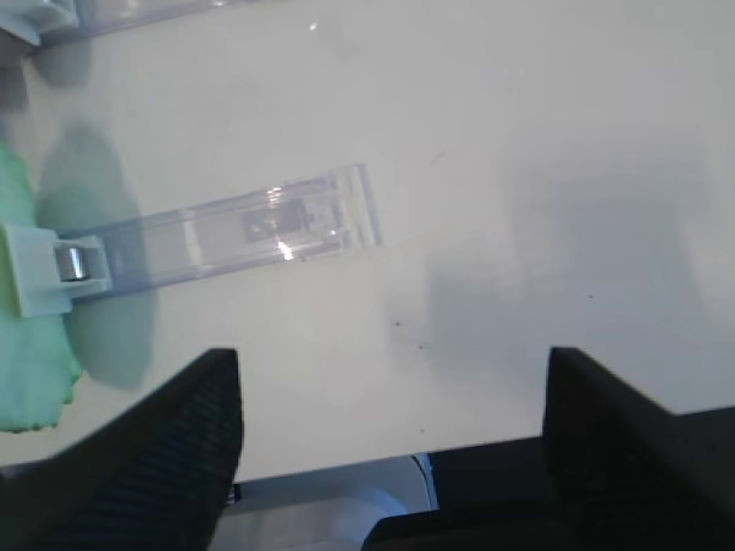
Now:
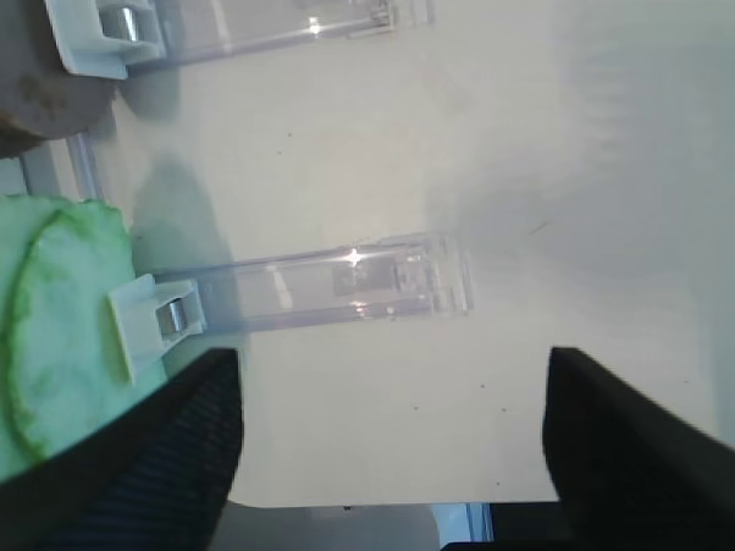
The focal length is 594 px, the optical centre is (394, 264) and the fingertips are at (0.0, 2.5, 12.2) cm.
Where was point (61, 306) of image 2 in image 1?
out of view
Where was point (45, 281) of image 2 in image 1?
out of view
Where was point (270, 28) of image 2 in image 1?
out of view
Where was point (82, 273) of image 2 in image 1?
out of view
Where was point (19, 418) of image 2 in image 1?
out of view
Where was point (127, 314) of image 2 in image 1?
[22, 251]
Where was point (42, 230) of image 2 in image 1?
out of view
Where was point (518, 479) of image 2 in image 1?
[445, 424]
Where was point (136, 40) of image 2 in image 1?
[49, 3]
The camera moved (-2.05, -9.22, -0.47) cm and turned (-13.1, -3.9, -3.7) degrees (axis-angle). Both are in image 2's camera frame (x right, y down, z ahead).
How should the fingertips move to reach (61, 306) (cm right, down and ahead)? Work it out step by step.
Same point in image 1: out of view, so can't triangulate
Depth by eye: about 21.3 cm
Right of the camera = (x - centre x) * depth / focal length = (61 - 394) * 21.3 / 594 = -11.9 cm
Down from the camera = (y - centre y) * depth / focal length = (306 - 264) * 21.3 / 594 = 1.5 cm
Offset = (right, down, depth) - fingertips = (-11.9, 1.5, 21.3) - (0.0, 2.5, 12.2) = (-11.9, -1.0, 9.1) cm
Between the fingers? no
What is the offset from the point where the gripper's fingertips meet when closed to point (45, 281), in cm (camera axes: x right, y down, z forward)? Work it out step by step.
Same point in image 1: out of view, so can't triangulate
Depth by eye: about 20.8 cm
Right of the camera = (x - centre x) * depth / focal length = (45 - 394) * 20.8 / 594 = -12.2 cm
Down from the camera = (y - centre y) * depth / focal length = (281 - 264) * 20.8 / 594 = 0.6 cm
Offset = (right, down, depth) - fingertips = (-12.2, 0.6, 20.8) - (0.0, 2.5, 12.2) = (-12.2, -1.9, 8.6) cm
Between the fingers? no
